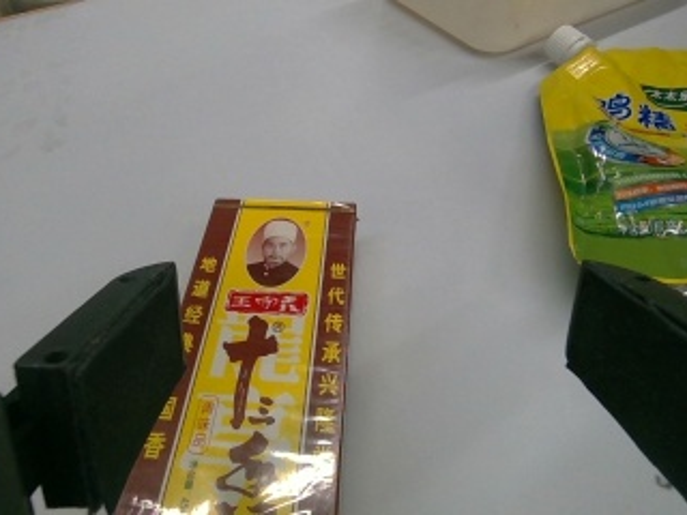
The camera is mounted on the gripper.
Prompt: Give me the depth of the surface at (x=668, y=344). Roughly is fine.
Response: It's roughly 7 centimeters from the lens.

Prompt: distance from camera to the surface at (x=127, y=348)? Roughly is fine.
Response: 7 centimeters or so.

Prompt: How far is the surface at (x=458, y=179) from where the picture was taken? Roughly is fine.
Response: It's roughly 23 centimeters from the lens.

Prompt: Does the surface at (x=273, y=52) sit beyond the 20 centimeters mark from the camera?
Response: Yes.

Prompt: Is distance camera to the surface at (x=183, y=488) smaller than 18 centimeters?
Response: Yes.

